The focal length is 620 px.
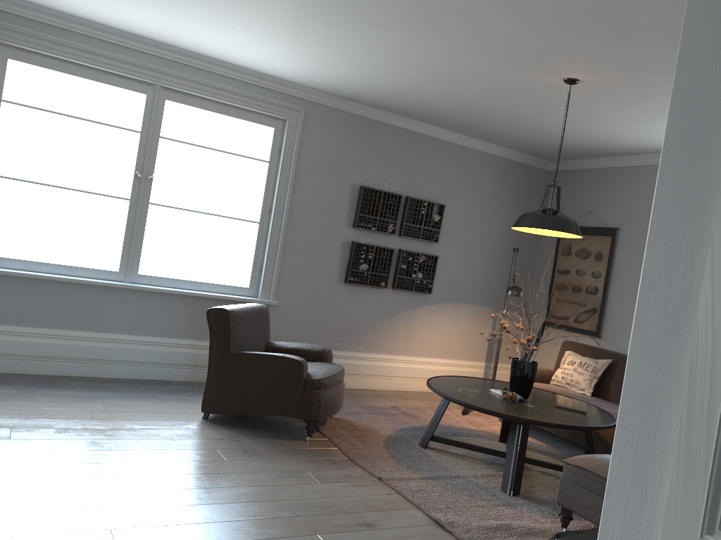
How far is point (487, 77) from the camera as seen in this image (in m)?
4.57

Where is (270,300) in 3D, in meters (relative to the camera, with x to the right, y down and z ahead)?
(-0.82, 0.32, 5.68)

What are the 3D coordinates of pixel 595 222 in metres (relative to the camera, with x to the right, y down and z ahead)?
(2.49, -0.46, 6.61)

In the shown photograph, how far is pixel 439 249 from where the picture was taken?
21.7ft

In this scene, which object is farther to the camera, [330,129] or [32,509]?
[330,129]

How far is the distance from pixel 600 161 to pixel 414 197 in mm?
2066

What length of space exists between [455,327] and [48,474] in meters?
4.56

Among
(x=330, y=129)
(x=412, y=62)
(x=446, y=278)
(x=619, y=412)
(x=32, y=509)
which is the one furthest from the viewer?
(x=446, y=278)

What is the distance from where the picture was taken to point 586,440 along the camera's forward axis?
4.32 m

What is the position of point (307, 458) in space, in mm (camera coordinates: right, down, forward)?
(-329, 1195, 3865)

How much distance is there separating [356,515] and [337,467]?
2.23 ft

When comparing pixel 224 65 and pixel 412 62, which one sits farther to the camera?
pixel 224 65

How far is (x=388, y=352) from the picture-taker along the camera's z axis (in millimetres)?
6405

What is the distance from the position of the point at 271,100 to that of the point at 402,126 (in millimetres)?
1401

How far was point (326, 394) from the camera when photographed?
427cm

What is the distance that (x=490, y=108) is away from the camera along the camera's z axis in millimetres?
5380

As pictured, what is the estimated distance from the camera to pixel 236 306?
14.7 feet

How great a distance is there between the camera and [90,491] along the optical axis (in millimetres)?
2909

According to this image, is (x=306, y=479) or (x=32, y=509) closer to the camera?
(x=32, y=509)

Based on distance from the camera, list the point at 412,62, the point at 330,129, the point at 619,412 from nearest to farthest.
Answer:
the point at 619,412, the point at 412,62, the point at 330,129

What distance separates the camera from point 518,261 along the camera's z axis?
7.16 metres

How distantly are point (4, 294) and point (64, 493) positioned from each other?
2.42m

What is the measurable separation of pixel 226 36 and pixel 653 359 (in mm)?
4097
